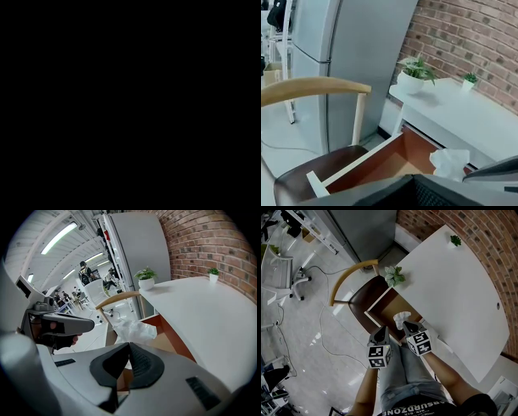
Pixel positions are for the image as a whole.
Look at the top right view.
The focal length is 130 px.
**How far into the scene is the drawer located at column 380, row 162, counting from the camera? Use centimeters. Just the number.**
38.0

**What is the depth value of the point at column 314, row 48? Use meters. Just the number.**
0.505

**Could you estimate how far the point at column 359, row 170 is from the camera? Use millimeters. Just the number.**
293

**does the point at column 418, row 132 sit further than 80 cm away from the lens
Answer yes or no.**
no

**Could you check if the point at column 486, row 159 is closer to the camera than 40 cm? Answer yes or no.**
yes

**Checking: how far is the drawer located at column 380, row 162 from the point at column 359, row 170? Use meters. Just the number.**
0.100

